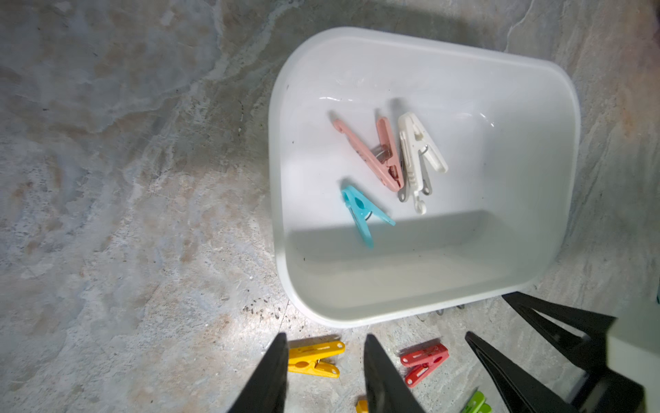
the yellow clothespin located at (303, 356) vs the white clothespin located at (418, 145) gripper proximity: The yellow clothespin.
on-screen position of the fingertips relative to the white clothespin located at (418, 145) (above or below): Below.
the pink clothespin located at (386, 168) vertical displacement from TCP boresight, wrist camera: 2.8 cm up.
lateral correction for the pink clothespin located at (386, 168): 5.3 cm right.
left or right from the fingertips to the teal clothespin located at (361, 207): Right.
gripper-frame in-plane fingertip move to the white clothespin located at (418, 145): 7.9 cm right, 4.6 cm up.
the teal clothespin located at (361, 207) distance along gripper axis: 12.1 cm.
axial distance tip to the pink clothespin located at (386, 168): 13.3 cm.
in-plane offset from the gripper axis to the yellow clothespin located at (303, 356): 1.9 cm left, 11.2 cm down.
